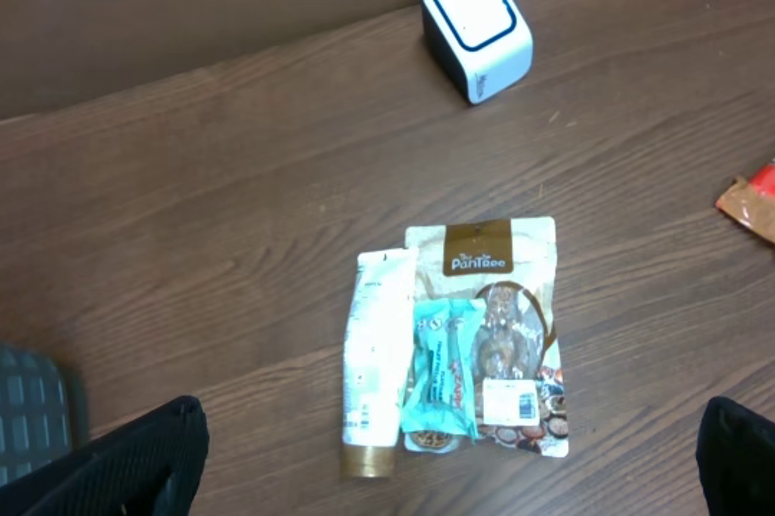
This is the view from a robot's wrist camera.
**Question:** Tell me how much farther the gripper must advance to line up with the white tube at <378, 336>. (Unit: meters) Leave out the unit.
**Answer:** 0.297

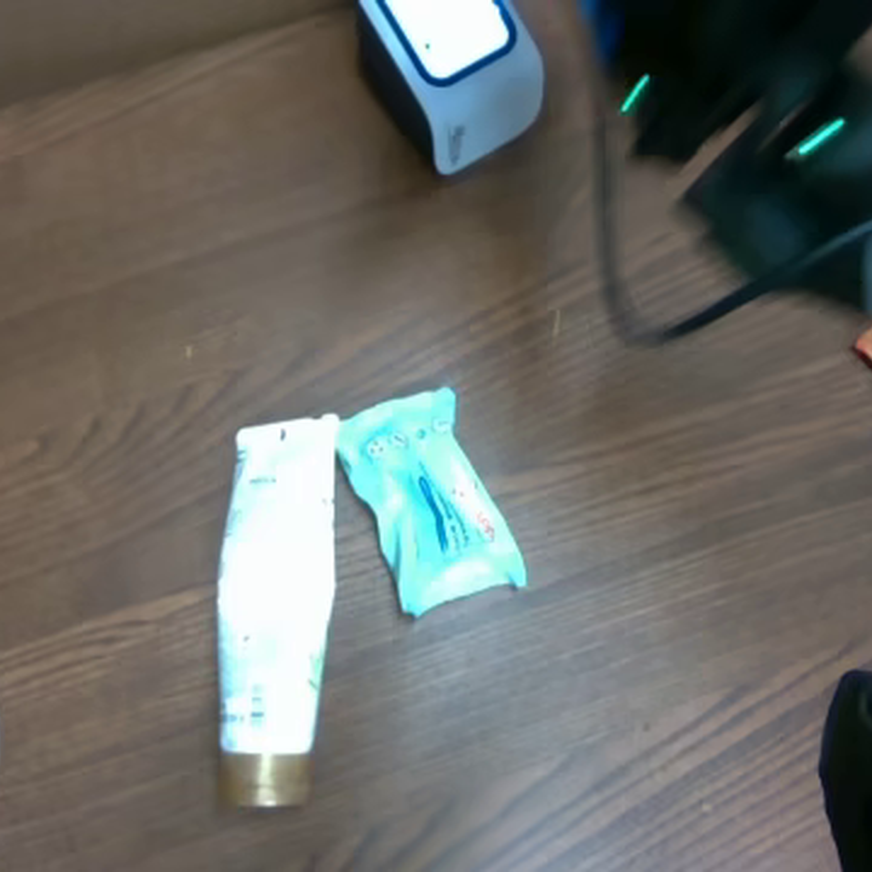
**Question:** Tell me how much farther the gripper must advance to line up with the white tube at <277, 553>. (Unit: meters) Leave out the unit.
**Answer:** 0.302

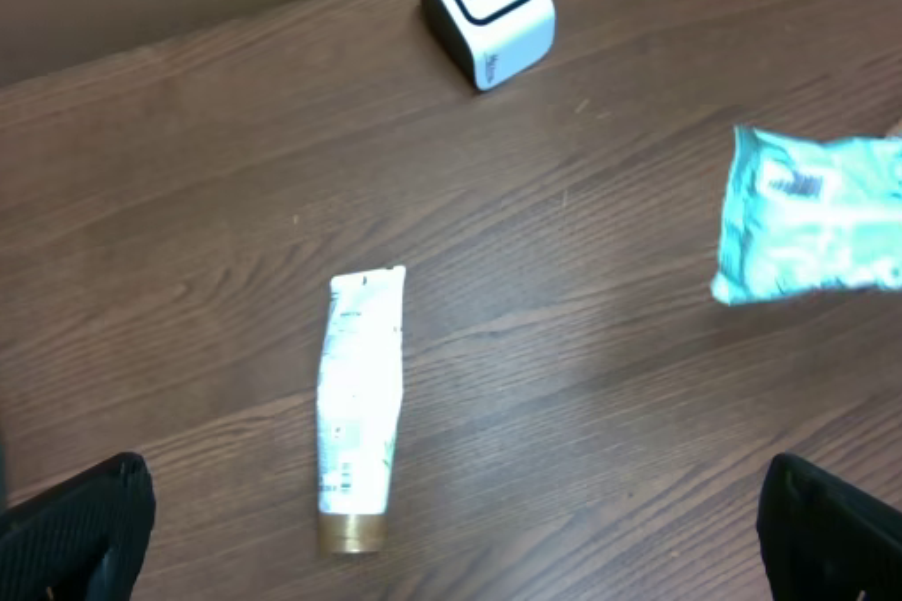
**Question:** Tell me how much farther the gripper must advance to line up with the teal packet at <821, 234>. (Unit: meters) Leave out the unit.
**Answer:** 0.181

